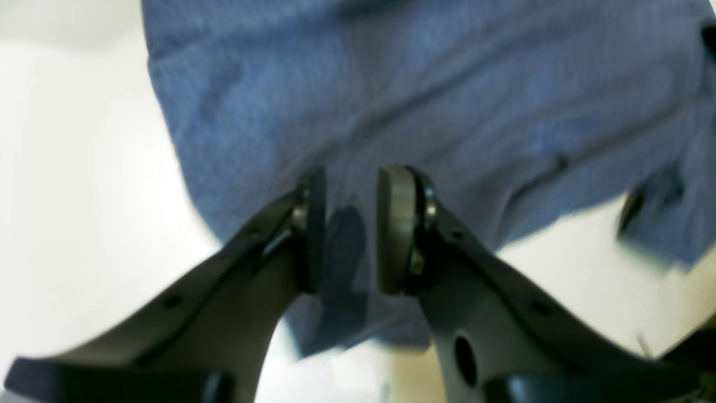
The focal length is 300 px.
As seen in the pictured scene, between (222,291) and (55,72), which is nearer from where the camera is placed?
(222,291)

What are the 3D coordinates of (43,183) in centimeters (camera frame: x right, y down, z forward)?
(-19.1, -1.3, 17.8)

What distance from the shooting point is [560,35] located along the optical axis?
0.753ft

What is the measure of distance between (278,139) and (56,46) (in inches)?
5.97

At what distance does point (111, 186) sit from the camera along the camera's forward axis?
0.603ft

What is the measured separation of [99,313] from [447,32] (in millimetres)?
283

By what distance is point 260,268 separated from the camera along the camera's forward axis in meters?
0.077

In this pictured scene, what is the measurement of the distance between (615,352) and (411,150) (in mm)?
165

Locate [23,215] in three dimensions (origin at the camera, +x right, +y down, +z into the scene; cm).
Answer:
(-20.1, 0.6, 17.5)

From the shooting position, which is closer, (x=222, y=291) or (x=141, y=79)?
(x=222, y=291)

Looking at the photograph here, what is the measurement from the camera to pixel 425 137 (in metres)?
0.205

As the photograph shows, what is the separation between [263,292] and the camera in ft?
0.263

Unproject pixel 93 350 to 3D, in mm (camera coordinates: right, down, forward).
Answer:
(-43, 23, 48)

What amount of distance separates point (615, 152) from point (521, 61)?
0.095m

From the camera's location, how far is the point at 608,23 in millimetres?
243

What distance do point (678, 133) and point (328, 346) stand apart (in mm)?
308

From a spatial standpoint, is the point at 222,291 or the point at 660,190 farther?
the point at 660,190

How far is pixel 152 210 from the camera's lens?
186 mm

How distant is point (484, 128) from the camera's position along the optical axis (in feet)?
0.689

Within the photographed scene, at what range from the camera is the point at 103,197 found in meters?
0.183

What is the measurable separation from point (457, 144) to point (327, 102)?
0.299 ft
